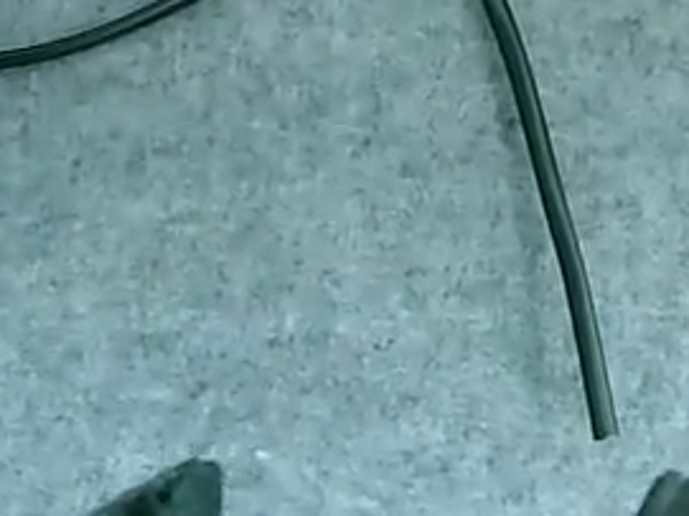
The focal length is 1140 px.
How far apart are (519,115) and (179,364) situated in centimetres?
10.0

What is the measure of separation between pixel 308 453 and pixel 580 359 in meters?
0.066

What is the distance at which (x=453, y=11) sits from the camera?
277mm

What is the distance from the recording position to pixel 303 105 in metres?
0.274

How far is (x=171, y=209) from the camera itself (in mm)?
270

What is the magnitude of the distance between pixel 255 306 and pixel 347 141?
0.148ft

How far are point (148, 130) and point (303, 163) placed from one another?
0.124ft

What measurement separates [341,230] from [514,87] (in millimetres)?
52

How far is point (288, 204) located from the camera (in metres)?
0.271

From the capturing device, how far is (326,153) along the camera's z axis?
0.273m

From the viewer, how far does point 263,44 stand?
275 millimetres

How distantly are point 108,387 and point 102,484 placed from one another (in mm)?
22

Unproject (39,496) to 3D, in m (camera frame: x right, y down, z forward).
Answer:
(-0.070, 0.055, 0.262)

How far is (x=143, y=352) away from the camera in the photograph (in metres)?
0.266

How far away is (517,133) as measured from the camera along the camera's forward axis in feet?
0.902

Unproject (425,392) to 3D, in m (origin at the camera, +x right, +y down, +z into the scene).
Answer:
(0.019, 0.032, 0.268)

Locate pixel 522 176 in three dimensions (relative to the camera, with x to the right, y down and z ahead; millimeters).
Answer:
(42, -19, 274)

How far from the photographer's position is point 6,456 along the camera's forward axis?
0.263m
